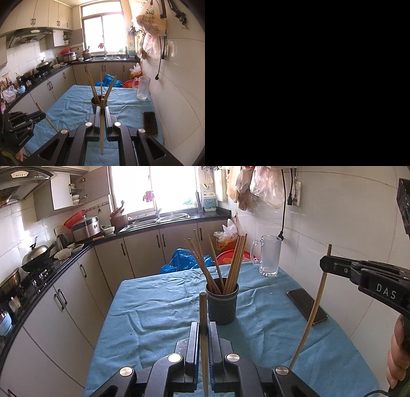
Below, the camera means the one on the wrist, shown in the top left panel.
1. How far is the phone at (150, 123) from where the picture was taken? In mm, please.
The camera's distance to the phone at (150, 123) comes out to 323 mm.
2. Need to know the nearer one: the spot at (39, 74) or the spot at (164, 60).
From the camera's viewpoint, the closer of the spot at (39, 74) and the spot at (164, 60) is the spot at (164, 60).
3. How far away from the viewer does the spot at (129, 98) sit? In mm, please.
The estimated depth of the spot at (129, 98) from the camera is 538 mm.
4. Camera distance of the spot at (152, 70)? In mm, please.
From where the picture was taken, the spot at (152, 70) is about 727 mm away.
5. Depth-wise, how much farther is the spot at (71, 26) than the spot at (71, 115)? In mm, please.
How much farther the spot at (71, 26) is than the spot at (71, 115) from the camera: 1128 mm.
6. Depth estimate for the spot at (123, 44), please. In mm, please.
Measured from the camera, the spot at (123, 44) is 1756 mm away.
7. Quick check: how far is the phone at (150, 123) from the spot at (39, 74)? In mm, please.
Measured point to point, the phone at (150, 123) and the spot at (39, 74) are 1556 mm apart.
